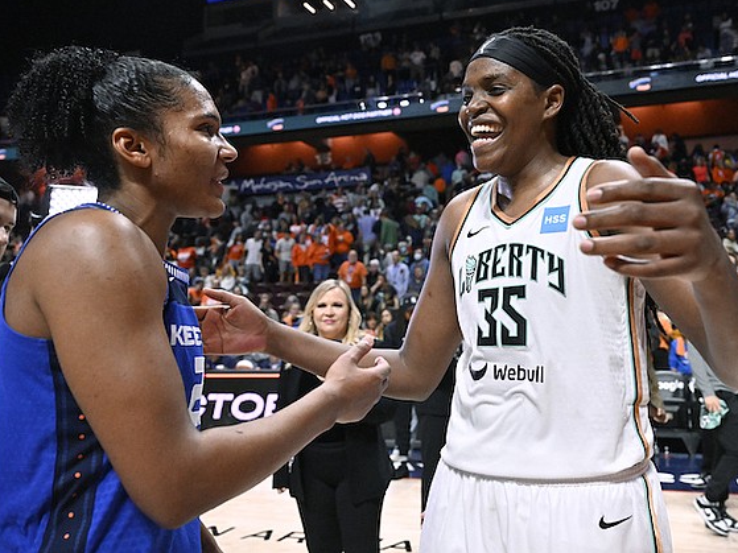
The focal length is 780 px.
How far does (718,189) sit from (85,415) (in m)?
15.0

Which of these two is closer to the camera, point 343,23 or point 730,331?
point 730,331

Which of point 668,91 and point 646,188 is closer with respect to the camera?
point 646,188

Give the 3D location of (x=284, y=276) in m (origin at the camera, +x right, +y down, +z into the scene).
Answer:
(-1.67, 0.00, 15.41)

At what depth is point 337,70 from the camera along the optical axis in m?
21.1

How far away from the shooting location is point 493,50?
6.82 ft

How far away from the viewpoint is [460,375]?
2.03m

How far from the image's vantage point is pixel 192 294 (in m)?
13.3

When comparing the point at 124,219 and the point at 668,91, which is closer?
the point at 124,219

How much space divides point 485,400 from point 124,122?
1036mm

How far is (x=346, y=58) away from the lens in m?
21.5

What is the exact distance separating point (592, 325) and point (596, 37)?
1851cm

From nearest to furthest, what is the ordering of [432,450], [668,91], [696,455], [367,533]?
[367,533], [432,450], [696,455], [668,91]

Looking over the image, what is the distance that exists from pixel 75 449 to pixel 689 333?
1279 mm

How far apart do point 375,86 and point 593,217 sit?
19719mm

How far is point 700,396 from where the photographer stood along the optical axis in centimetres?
680

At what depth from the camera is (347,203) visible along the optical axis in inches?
684

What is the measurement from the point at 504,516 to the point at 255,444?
0.75 meters

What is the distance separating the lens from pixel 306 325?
4.75m

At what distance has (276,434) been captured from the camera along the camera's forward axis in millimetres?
1329

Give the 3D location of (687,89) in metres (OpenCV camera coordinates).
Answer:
(6.46, -3.81, 15.89)

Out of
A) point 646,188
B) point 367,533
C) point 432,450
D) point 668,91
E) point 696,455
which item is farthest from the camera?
point 668,91

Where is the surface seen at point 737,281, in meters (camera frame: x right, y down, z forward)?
(0.67, 0.01, 1.42)
